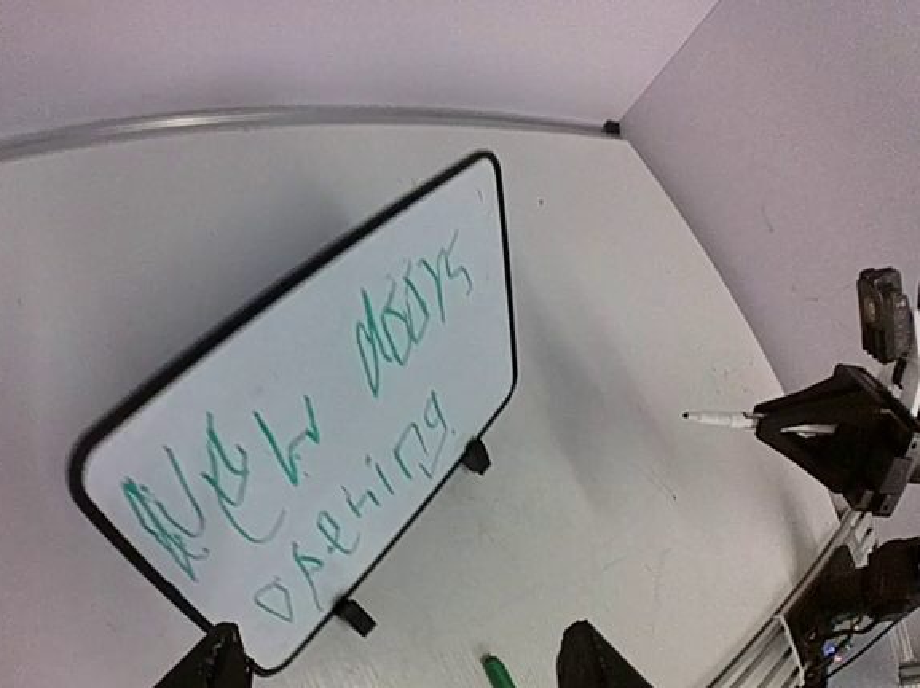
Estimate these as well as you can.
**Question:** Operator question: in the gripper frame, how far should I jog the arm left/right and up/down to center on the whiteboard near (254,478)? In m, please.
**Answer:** left 0.070 m, then down 0.056 m

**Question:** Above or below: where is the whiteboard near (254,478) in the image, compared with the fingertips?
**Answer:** above

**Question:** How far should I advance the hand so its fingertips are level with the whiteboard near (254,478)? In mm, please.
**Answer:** ~128 mm

